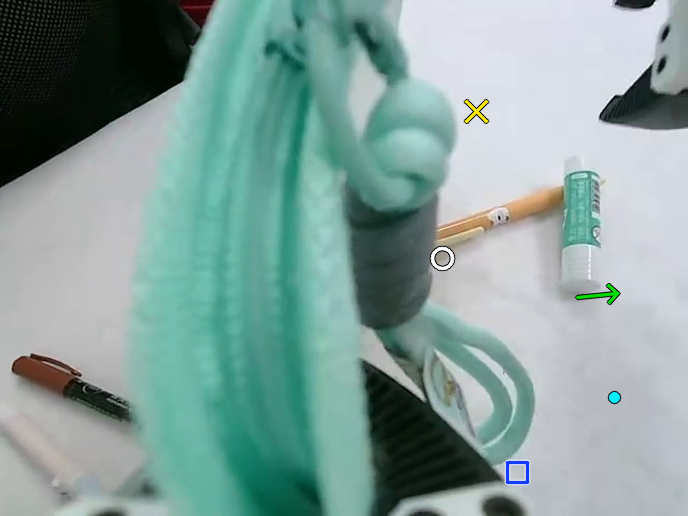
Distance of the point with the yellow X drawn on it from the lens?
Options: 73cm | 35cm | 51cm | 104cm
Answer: 35cm
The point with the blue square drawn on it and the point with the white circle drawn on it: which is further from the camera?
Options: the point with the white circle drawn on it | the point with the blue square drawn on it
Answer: the point with the white circle drawn on it
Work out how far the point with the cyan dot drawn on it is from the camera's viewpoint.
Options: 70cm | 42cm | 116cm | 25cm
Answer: 25cm
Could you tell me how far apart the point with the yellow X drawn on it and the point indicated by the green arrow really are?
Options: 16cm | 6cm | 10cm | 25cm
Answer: 16cm
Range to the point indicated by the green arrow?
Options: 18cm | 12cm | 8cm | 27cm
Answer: 27cm
